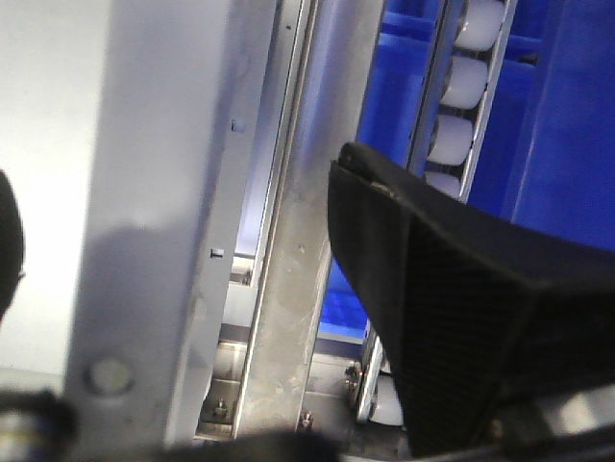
**I'd like the distance from the camera to pixel x=217, y=231.**
about 27 centimeters

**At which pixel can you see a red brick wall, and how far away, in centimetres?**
This photo doesn't show any red brick wall.

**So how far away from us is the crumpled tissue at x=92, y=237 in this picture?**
This image doesn't seem to have a crumpled tissue in it.

**I need to know: is pixel x=48, y=101 over 37 centimeters from the camera? True or false?**
false

